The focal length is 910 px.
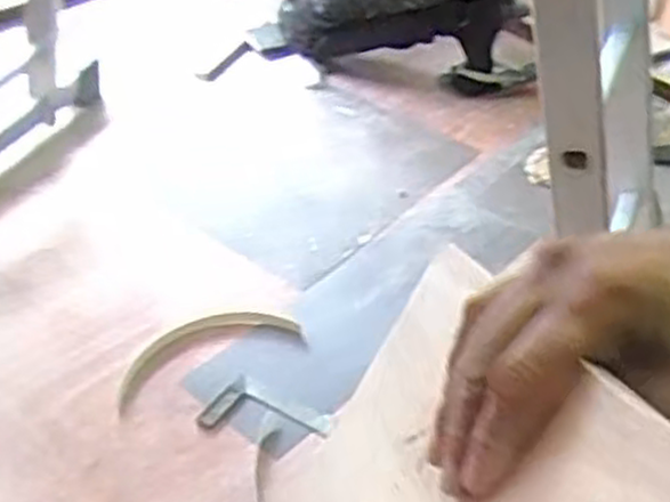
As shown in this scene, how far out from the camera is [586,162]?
3.249 ft

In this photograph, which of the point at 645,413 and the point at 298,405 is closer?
the point at 645,413

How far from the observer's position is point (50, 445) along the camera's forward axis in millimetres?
1255

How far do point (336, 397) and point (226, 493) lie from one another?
20.5 cm

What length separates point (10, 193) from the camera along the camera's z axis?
1.75 m

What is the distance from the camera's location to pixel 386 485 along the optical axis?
0.45m

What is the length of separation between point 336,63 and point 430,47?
0.721ft

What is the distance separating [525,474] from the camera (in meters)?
0.33

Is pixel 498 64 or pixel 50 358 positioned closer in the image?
pixel 50 358

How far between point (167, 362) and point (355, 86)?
866mm

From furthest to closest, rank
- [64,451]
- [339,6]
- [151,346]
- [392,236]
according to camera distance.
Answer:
[339,6]
[392,236]
[151,346]
[64,451]

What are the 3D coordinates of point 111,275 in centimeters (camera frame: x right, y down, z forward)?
(-39.3, 4.3, 161.6)

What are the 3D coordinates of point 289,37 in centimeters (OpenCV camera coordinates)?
(-10.4, -48.9, 208.3)

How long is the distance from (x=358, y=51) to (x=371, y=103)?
16.2cm

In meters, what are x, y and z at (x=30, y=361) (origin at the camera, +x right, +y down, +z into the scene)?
(-0.449, 0.162, 1.362)

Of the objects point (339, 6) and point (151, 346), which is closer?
point (151, 346)

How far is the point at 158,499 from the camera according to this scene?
1.17m

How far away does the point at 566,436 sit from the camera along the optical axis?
31.7 cm

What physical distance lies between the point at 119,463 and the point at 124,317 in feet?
1.03

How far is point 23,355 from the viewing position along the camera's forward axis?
1.37 meters

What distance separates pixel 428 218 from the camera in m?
1.64

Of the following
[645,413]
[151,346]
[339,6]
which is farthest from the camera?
[339,6]

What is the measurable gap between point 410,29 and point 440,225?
57.8 cm
